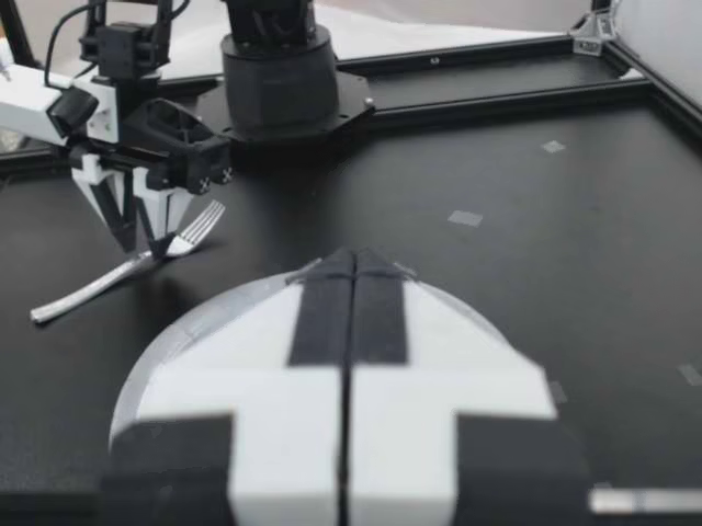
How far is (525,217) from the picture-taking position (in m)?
0.610

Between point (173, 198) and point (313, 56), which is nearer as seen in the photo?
point (173, 198)

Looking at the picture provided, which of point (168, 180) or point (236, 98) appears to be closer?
point (168, 180)

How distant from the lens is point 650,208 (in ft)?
1.988

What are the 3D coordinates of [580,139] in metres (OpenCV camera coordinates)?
(0.242, -0.139, 0.724)

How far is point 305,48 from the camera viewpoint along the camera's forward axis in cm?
73.5

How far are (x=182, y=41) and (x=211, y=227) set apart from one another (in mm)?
549

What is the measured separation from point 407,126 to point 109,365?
44.1cm

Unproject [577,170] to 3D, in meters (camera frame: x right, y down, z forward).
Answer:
(0.221, -0.099, 0.672)

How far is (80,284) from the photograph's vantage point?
1.920 ft

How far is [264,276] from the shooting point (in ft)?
1.871

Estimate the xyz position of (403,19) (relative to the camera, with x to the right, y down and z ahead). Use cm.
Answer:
(8.7, -40.0, 109.8)

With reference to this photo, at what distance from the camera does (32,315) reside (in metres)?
0.543

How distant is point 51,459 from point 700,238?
1.659 feet

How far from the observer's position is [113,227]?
1.803 feet

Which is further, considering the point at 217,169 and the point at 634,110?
the point at 634,110

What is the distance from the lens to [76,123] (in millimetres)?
470

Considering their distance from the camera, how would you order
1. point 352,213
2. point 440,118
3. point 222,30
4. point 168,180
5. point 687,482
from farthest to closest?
point 222,30, point 440,118, point 352,213, point 168,180, point 687,482

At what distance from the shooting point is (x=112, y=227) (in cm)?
55.0

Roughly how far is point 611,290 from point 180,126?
33.9 cm

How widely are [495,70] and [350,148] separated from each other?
0.278 m

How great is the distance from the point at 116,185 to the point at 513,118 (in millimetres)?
452

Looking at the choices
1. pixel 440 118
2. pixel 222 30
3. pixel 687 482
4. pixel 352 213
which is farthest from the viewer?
pixel 222 30
